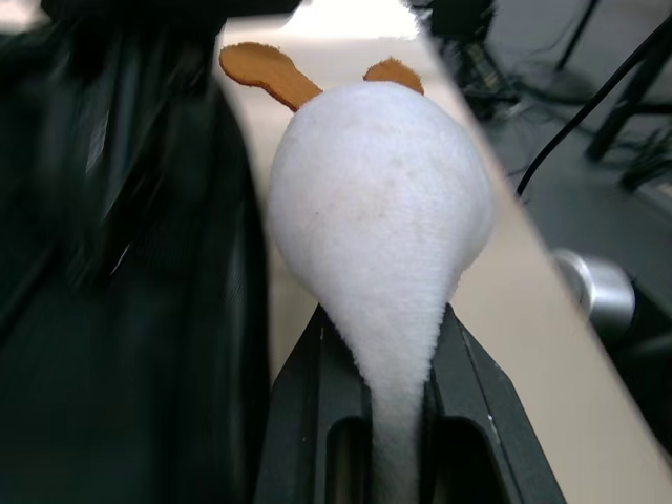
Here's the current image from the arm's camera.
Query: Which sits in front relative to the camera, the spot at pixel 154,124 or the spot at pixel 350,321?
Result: The spot at pixel 350,321.
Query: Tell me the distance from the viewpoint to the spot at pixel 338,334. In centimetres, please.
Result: Roughly 6.7 centimeters.
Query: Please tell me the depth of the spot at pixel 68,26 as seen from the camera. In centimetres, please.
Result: About 10.7 centimeters.
